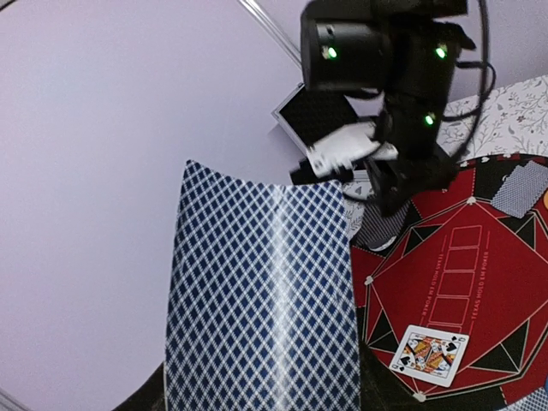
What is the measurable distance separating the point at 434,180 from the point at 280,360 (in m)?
0.209

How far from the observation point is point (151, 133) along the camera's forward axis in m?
0.603

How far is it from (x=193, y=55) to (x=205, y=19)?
0.443ft

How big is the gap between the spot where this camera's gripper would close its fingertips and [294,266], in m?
0.031

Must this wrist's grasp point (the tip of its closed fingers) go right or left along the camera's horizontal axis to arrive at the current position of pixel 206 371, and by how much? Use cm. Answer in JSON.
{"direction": "left", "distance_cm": 1.8}

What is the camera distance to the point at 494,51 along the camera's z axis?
1.510 feet

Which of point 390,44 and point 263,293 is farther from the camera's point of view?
point 390,44

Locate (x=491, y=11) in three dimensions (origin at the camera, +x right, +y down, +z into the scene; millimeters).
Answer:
(466, -402, 402)

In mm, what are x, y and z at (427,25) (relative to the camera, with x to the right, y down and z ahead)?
(115, -129, 166)

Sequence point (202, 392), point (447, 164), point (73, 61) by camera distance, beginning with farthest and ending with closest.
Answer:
point (73, 61)
point (447, 164)
point (202, 392)

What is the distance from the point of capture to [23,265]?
1.423 feet

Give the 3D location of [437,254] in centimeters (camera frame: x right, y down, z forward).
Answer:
(23.3, 7.4, 35.9)

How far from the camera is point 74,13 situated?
49.9cm

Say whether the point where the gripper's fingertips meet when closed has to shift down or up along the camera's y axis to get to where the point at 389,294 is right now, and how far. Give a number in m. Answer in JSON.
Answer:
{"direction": "down", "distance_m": 0.080}

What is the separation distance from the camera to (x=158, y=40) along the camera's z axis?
61.8cm

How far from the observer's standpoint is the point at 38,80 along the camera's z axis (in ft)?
1.522

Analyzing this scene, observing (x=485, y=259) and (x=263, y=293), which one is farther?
(x=485, y=259)

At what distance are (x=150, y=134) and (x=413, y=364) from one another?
640 mm

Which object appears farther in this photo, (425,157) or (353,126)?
(353,126)

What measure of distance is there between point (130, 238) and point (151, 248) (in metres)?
0.052

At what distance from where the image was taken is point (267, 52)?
0.785m

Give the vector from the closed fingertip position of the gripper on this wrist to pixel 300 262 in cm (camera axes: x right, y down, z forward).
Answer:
(0.9, -3.2, 0.2)

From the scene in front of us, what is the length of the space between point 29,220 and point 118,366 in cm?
36.2

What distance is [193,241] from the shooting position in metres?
0.091

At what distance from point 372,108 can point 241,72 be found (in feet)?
1.328

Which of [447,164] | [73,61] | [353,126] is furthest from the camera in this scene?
[73,61]

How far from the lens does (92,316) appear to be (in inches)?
19.68
